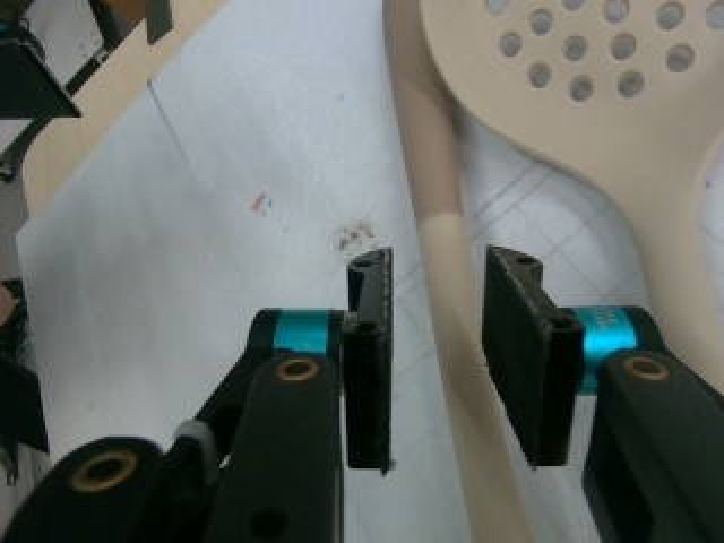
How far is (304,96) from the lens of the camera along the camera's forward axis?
0.21 meters

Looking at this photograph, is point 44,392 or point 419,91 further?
point 44,392

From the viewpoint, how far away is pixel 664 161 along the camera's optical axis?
0.12 m

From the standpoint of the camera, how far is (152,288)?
225 mm

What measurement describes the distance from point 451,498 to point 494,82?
0.12 meters

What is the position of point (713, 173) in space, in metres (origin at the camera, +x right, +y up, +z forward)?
(0.094, 0.026, 0.126)

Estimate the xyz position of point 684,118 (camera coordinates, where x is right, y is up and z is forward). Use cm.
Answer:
(8.6, 4.1, 12.5)

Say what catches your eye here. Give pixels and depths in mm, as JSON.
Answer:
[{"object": "long-handled spoon", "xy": [440, 227], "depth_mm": 139}]

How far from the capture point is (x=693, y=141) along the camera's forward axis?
0.12 meters

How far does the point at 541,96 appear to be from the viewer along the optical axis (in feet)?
0.48

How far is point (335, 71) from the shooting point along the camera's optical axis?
8.27 inches

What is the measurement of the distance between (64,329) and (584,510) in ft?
0.79

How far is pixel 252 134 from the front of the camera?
224 millimetres

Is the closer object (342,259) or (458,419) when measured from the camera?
(458,419)

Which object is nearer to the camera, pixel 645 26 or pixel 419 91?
pixel 645 26

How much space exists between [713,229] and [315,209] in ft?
0.43

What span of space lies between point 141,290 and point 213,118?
0.291ft

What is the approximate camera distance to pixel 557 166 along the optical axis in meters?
0.14
